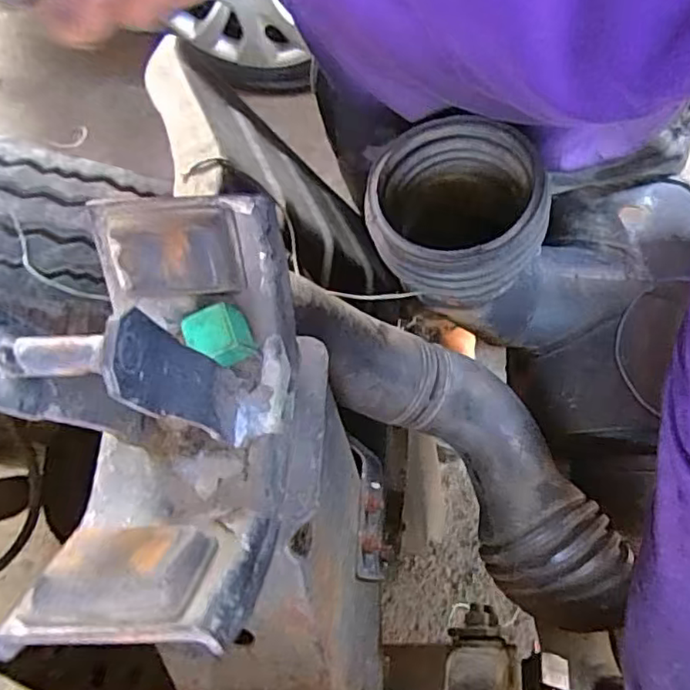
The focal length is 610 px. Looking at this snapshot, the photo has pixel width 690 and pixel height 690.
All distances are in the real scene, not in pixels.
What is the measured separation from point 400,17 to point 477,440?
323 millimetres

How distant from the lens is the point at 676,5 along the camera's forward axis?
0.634 feet

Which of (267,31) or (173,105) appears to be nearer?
(173,105)

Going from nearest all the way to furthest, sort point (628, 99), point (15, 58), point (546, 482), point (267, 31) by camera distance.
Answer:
point (628, 99) < point (546, 482) < point (267, 31) < point (15, 58)

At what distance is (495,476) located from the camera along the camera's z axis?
500mm

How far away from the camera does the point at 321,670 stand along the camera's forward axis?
406 mm

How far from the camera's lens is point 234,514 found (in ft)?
1.021

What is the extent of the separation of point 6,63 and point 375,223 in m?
1.546

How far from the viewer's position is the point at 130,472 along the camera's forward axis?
0.338 metres

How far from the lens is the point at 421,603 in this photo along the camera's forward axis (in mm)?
1073

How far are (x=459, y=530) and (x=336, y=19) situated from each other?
934 mm

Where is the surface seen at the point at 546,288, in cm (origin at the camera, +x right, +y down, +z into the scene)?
(18.9, -5.2, 54.0)

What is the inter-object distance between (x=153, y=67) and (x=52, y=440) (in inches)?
18.57

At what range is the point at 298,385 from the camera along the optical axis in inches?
14.42

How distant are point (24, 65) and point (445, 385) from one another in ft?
5.117

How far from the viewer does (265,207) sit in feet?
1.098

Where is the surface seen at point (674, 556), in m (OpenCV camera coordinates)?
(0.172, 0.110, 0.292)

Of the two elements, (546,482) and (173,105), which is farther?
(173,105)

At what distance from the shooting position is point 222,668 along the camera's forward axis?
1.350 feet

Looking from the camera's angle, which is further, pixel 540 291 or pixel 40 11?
pixel 540 291

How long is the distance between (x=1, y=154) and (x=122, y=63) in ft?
3.809

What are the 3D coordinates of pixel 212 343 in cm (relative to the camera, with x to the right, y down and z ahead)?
(-6.4, -0.1, 32.9)

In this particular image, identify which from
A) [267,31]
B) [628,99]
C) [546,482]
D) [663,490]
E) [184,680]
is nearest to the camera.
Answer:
[628,99]
